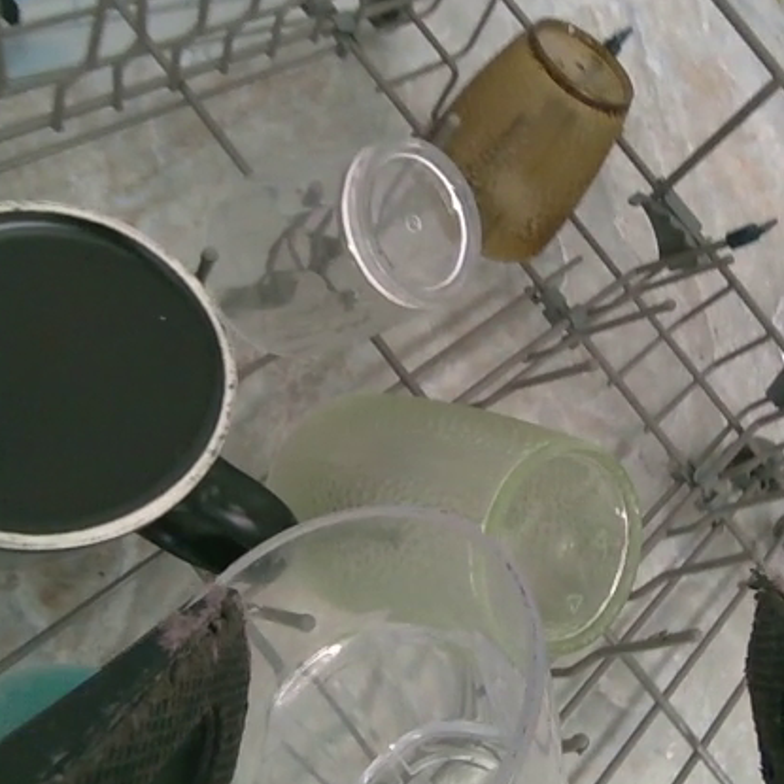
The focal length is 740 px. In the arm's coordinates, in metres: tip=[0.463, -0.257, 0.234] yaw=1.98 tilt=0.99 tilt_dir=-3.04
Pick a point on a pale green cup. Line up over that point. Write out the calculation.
Pale green cup: pixel (494, 501)
Going straight down, the gripper lands at: (254, 689)
Offset right in the picture ≈ 0.035 m
Offset up in the picture ≈ 0.040 m
Picture right, in the arm's axes = (cos(yaw), sin(yaw)) = (cos(1.98), sin(1.98)) = (-0.398, 0.917)
Picture up, in the arm's axes = (-sin(yaw), cos(yaw)) = (-0.917, -0.398)
Move = offset right × picture right + offset up × picture up = 0.035 × (-0.398, 0.917) + 0.040 × (-0.917, -0.398) = (-0.051, 0.016) m
New position = tip + move = (0.463, -0.257) + (-0.051, 0.016) = (0.412, -0.241) m
Distance to move = √((-0.051)² + 0.016²) = 0.053 m
Lined up before the move (within 0.02 m)? 0.053 ≥ 0.02, so no
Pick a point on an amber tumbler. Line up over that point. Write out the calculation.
Amber tumbler: pixel (531, 140)
Going straight down, the gripper lands at: (254, 689)
Offset right in the picture ≈ 0.063 m
Offset up in the picture ≈ 0.190 m
Picture right, in the arm's axes = (cos(yaw), sin(yaw)) = (cos(1.98), sin(1.98)) = (-0.398, 0.917)
Picture up, in the arm's axes = (-sin(yaw), cos(yaw)) = (-0.917, -0.398)
Move = offset right × picture right + offset up × picture up = 0.063 × (-0.398, 0.917) + 0.190 × (-0.917, -0.398) = (-0.199, -0.018) m
New position = tip + move = (0.463, -0.257) + (-0.199, -0.018) = (0.264, -0.275) m
Distance to move = √((-0.199)² + (-0.018)²) = 0.200 m
Lined up before the move (within 0.02 m)? 0.200 ≥ 0.02, so no
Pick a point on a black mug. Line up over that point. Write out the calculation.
Black mug: pixel (50, 376)
Going straight down, the gripper lands at: (254, 689)
Offset right in the picture ≈ -0.072 m
Offset up in the picture ≈ 0.058 m
Picture right, in the arm's axes = (cos(yaw), sin(yaw)) = (cos(1.98), sin(1.98)) = (-0.398, 0.917)
Picture up, in the arm's axes = (-sin(yaw), cos(yaw)) = (-0.917, -0.398)
Move = offset right × picture right + offset up × picture up = -0.072 × (-0.398, 0.917) + 0.058 × (-0.917, -0.398) = (-0.025, -0.089) m
New position = tip + move = (0.463, -0.257) + (-0.025, -0.089) = (0.438, -0.346) m
Distance to move = √((-0.025)² + (-0.089)²) = 0.092 m
Lined up before the move (within 0.02 m)? 0.092 ≥ 0.02, so no
